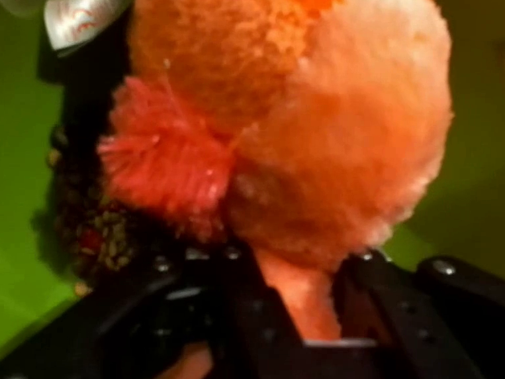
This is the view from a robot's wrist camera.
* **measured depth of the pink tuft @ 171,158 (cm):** 12.0
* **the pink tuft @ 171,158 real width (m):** 0.032
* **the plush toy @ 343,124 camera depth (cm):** 11.0
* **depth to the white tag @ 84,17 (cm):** 13.8
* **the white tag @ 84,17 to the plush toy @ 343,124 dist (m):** 0.078
